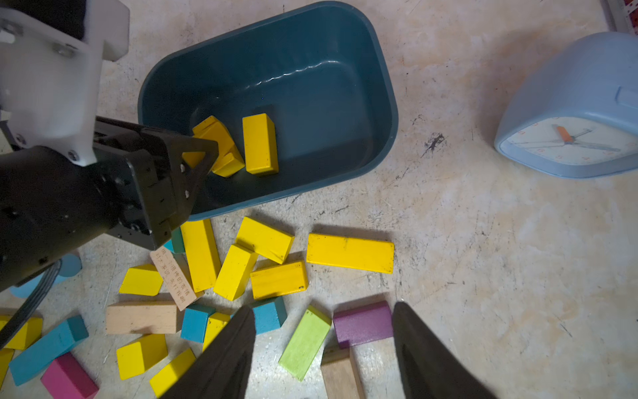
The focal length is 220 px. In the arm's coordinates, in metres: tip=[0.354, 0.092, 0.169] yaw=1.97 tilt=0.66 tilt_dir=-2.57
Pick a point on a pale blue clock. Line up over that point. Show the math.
Pale blue clock: pixel (569, 114)
Going straight down, the gripper lands at: (340, 273)
Gap right in the picture ≈ 0.172 m
Gap up in the picture ≈ 0.119 m
Picture right, in the arm's axes = (cos(yaw), sin(yaw)) = (cos(1.97), sin(1.97)) = (-0.389, 0.921)
Picture up, in the arm's axes = (-sin(yaw), cos(yaw)) = (-0.921, -0.389)
Move = gap right × picture right + gap up × picture up = 0.172 × (-0.389, 0.921) + 0.119 × (-0.921, -0.389) = (-0.177, 0.112) m
New position = tip + move = (0.354, 0.092) + (-0.177, 0.112) = (0.177, 0.204) m
Length of the move = √((-0.177)² + 0.112²) = 0.209 m
Lined up before moving (within 0.02 m)? 0.209 ≥ 0.02, so no
